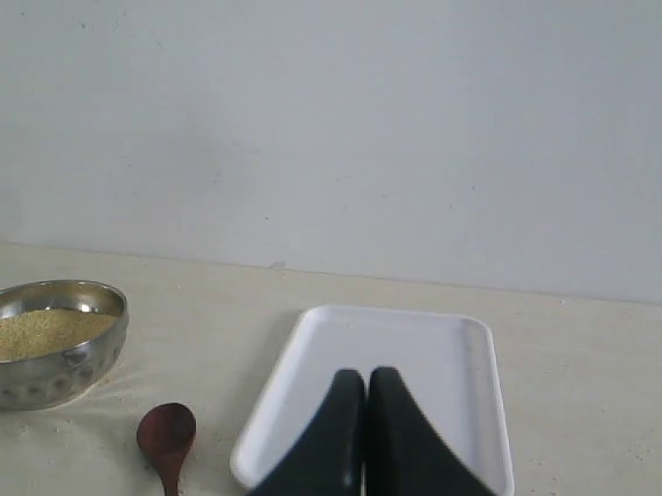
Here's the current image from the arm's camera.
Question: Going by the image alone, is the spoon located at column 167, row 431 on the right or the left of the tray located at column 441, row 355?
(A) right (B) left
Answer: B

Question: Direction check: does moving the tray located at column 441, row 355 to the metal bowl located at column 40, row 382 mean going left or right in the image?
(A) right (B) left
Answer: B

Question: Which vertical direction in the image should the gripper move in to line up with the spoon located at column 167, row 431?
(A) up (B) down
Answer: B

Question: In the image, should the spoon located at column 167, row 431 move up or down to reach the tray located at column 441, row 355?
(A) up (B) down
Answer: A

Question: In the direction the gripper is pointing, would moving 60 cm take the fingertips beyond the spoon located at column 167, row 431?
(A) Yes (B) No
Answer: A

